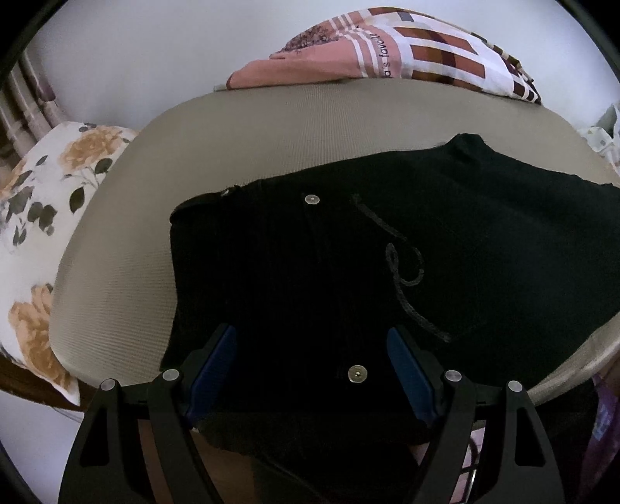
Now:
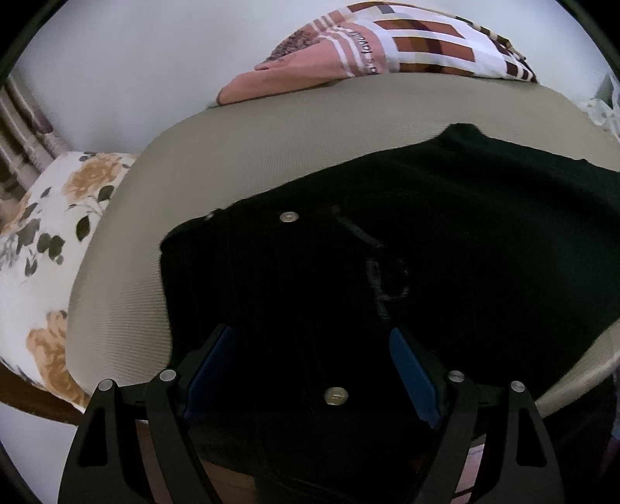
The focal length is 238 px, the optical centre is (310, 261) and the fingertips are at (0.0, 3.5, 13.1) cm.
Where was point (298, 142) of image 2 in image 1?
[311, 133]
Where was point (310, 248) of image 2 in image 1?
[331, 232]
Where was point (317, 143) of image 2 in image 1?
[330, 137]
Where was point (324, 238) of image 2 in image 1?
[343, 224]
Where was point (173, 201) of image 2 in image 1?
[177, 178]
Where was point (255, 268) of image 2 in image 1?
[274, 248]
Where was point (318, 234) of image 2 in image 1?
[338, 220]
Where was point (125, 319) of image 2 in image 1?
[119, 297]
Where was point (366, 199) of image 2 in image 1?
[382, 193]
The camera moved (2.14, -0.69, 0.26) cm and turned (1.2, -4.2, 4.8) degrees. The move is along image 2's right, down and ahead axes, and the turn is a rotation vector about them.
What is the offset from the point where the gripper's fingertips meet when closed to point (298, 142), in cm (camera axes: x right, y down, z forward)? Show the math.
Same point in image 1: (311, 133)
Lens distortion: significant, but it mostly cancels in the depth
With the camera's turn undone = (311, 133) rotated by (-1.2, 4.2, -4.8) degrees = (318, 139)
Shift in x = 318 - 298 = 20 px
Pixels from centre = 318 - 310 = 8 px
Depth = (focal length · move right - pixels from centre · move ahead) / shift = (238 · 2.14 - 8 · 0.26) / 20 = (509.32 - 2.08) / 20 = 507.24 / 20 = 25.4 cm
Right of the camera ≈ -1.4 cm
Down from the camera ≈ -14.0 cm
From the fingertips = (right, down, depth) - fingertips = (-1.4, -14.0, 25.4) - (0.0, 3.5, 13.1) = (-1.4, -17.5, 12.3) cm
Between the fingers? no
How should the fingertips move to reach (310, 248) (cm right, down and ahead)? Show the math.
Same point in image 1: (331, 232)
Lens distortion: small
With the camera's turn undone = (331, 232) rotated by (-1.2, 4.2, -4.8) degrees = (346, 234)
Shift in x = 346 - 310 = 36 px
Pixels from centre = 346 - 310 = 36 px
Depth = (focal length · move right - pixels from centre · move ahead) / shift = (238 · 2.14 - 36 · 0.26) / 36 = (509.32 - 9.36) / 36 = 499.96 / 36 = 13.9 cm
Right of the camera = (x - centre x) · depth / focal length = (310 - 310) · 13.9 / 238 = 0.0 cm
Down from the camera = (y - centre y) · depth / focal length = (248 - 261) · 13.9 / 238 = -0.8 cm
From the fingertips = (right, down, depth) - fingertips = (0.0, -0.8, 13.9) - (0.0, 3.5, 13.1) = (0.0, -4.3, 0.8) cm
Between the fingers? no
